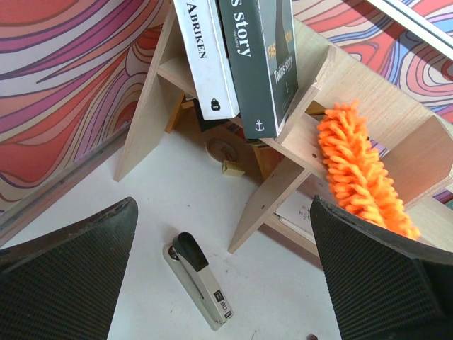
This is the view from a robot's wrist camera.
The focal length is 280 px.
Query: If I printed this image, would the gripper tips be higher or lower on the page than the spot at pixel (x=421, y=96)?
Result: lower
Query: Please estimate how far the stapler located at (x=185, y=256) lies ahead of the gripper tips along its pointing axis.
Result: around 8.8 cm
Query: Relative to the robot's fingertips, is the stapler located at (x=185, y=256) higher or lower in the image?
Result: lower
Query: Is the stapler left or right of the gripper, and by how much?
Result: left: 6.2 cm
